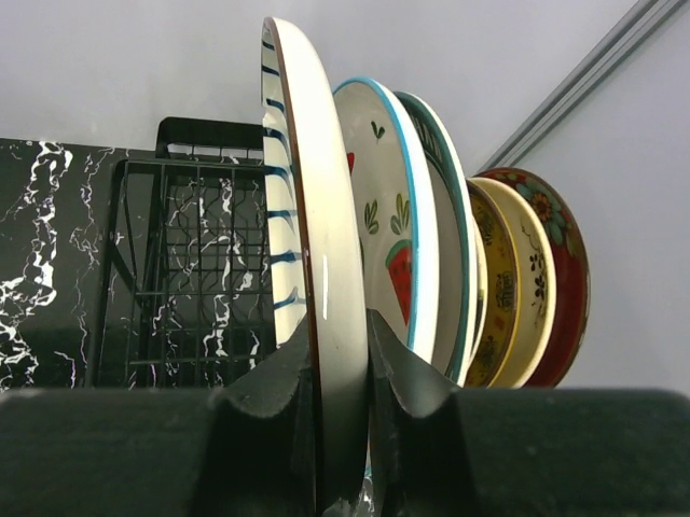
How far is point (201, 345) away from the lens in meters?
0.48

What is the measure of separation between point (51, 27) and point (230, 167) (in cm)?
26.6

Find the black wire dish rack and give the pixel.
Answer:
(194, 269)

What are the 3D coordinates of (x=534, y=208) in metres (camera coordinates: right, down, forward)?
(0.107, -0.032, 0.244)

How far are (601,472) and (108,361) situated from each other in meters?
0.51

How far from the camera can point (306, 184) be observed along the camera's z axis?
94 mm

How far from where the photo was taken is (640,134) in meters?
0.44

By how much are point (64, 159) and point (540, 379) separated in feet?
1.90

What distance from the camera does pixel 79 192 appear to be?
0.51 meters

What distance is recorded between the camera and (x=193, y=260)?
519mm

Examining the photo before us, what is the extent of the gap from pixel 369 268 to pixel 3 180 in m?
0.51

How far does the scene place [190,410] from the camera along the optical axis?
33 mm

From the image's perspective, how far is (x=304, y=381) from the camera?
8.4 centimetres

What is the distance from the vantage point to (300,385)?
0.265ft

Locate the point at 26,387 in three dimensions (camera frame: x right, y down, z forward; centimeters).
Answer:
(-32.5, 12.5, 42.0)

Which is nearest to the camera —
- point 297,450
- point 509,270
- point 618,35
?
point 297,450

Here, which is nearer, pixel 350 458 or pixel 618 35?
pixel 350 458

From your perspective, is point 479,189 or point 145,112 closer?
point 479,189
